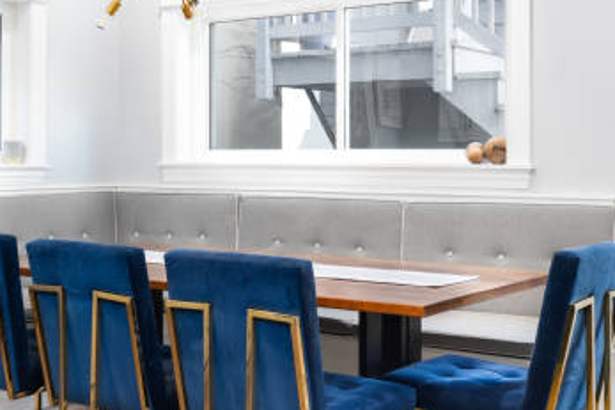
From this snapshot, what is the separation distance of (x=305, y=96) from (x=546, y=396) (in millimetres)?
2458

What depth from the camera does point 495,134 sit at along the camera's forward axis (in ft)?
14.0

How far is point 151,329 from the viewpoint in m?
2.65

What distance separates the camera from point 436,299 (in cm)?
269

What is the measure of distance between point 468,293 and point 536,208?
123cm

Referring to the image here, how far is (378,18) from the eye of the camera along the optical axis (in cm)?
453

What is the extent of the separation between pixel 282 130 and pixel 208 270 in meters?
2.52

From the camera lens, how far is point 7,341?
2.95 meters

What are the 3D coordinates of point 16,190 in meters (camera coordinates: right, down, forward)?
(-1.36, -0.06, 4.53)

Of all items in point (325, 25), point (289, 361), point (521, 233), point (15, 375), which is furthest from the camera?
point (325, 25)

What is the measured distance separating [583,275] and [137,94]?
309cm

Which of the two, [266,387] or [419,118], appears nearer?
[266,387]

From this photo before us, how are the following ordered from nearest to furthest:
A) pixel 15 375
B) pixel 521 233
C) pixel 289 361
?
pixel 289 361
pixel 15 375
pixel 521 233

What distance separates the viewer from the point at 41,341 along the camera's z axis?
285 centimetres

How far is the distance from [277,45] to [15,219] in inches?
60.6

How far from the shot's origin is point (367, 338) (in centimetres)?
303

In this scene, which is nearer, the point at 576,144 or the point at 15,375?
the point at 15,375

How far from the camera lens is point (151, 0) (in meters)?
5.06

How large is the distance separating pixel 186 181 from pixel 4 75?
1.06 m

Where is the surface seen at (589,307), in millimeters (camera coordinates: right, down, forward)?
(746, 271, 2721)

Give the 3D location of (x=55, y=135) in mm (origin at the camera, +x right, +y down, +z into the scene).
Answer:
(-1276, -349, 4894)

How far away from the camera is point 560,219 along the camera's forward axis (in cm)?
387

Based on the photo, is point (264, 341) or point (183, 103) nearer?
point (264, 341)
